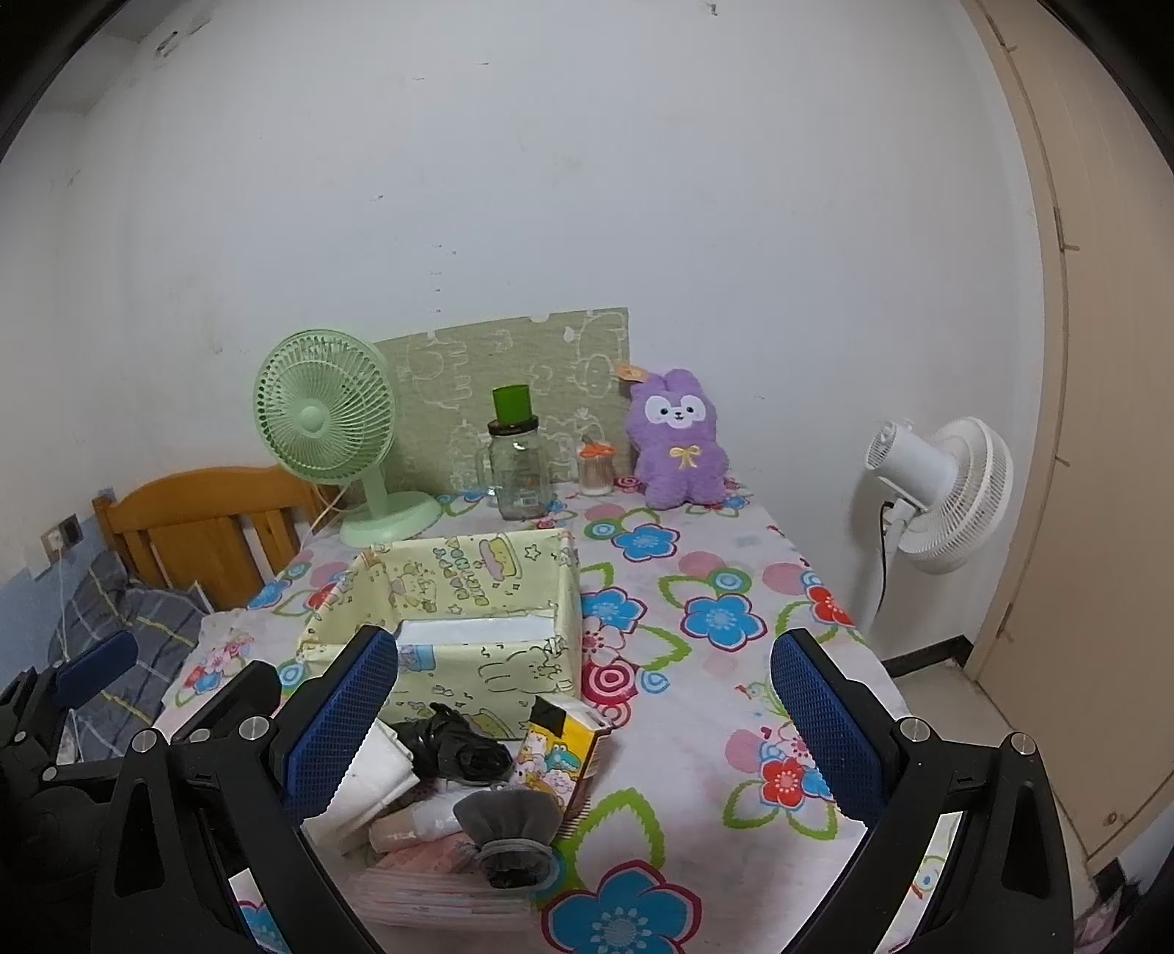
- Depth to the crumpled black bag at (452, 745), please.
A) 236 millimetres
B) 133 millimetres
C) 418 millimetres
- A)
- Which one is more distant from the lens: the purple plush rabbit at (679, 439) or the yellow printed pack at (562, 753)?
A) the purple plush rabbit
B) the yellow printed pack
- A)
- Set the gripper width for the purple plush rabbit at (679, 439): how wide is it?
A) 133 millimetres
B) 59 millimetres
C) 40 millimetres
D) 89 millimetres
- A)
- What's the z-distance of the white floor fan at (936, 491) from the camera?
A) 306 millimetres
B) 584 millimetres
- B)
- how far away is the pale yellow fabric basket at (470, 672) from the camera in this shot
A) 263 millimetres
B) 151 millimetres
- A)
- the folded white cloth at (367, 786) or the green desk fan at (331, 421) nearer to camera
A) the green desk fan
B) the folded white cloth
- B)
